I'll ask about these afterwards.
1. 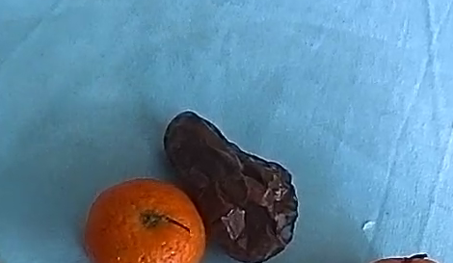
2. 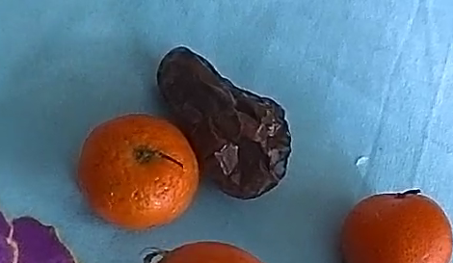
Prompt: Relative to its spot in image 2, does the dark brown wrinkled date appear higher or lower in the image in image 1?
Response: lower

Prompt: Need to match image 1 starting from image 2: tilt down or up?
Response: up

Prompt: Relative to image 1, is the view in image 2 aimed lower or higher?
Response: lower

